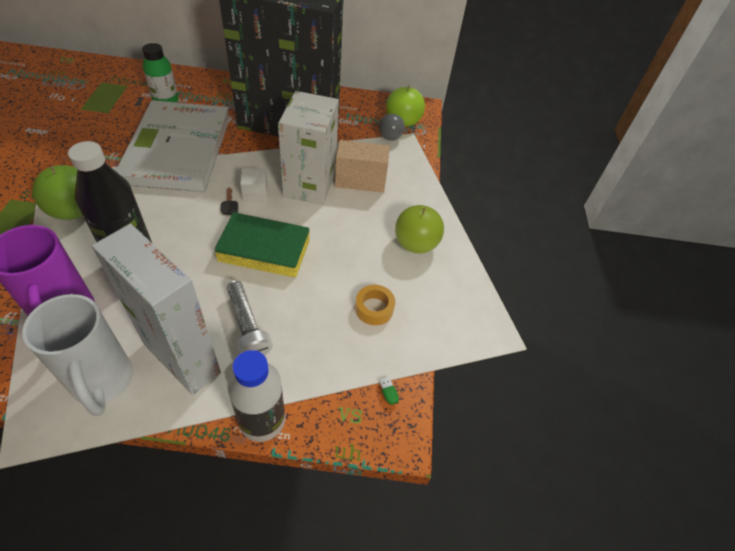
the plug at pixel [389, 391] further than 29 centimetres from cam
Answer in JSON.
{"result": true}
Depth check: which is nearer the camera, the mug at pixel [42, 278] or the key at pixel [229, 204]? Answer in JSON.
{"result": "mug"}
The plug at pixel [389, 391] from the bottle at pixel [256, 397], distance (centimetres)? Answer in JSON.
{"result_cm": 16.4}
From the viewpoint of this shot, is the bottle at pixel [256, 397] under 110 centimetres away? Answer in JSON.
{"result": true}
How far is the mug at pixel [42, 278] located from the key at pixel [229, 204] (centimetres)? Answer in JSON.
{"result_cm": 26.9}
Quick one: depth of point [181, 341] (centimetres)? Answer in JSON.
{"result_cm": 47.7}
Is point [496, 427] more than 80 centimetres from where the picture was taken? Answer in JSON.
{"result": true}
